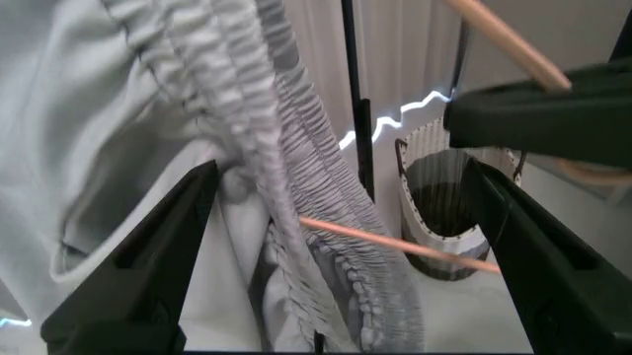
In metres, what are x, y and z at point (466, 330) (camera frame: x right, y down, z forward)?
(0.506, 0.506, 1.066)

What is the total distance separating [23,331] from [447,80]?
2.400m

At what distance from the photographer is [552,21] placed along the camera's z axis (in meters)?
1.214

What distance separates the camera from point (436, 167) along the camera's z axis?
4.103 ft

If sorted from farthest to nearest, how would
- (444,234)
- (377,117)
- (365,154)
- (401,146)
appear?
(377,117) → (444,234) → (401,146) → (365,154)

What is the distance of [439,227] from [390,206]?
0.239 meters

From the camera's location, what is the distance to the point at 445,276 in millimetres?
1111

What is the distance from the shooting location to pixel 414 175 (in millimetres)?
1223

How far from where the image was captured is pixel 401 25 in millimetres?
1504

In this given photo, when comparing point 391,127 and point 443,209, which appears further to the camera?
point 391,127

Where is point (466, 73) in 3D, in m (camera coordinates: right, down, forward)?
(0.772, -0.538, 1.628)

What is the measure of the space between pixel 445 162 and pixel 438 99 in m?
0.896

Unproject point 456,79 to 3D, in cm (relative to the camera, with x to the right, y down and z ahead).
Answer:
(81.5, -57.4, 184.1)

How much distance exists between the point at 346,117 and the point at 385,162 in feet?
1.052

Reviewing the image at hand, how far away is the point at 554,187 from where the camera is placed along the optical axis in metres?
1.380

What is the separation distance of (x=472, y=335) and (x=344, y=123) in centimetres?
114.2

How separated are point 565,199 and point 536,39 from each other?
0.667m

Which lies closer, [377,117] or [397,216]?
[397,216]

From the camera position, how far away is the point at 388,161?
1681 millimetres

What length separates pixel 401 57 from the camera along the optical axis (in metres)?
1.632

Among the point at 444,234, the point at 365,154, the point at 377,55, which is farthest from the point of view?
the point at 377,55

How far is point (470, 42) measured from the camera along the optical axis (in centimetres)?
153.4

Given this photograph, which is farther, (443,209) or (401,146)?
(443,209)
